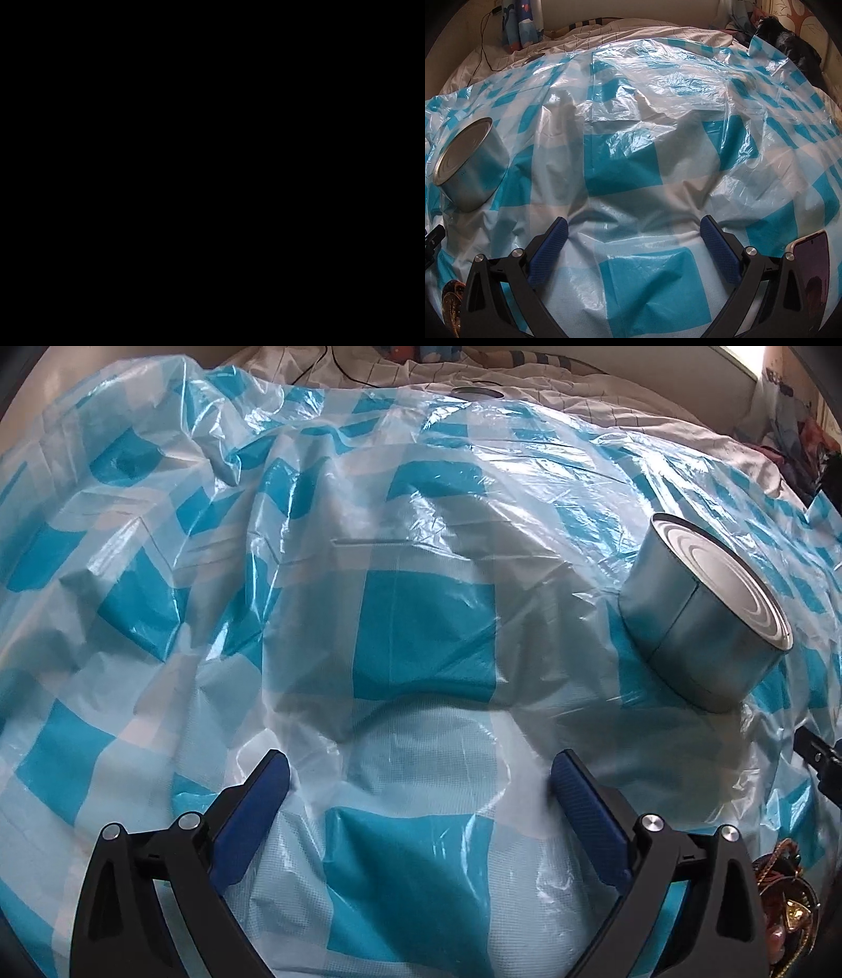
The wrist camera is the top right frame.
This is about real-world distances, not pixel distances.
1. Straight-line distance, the spot at [604, 95] to the spot at [600, 282]?
about 0.180m
2. How far is the spot at [614, 254] from where the picture was taken?
about 0.084m
3. please estimate depth for the spot at [604, 95]
about 0.168m
4. Under 0.05m from the camera, the spot at [759, 166]? Reply YES or NO.
NO
5. How far apart, point to point, are the spot at [759, 166] and the spot at [515, 99]?
about 0.382m
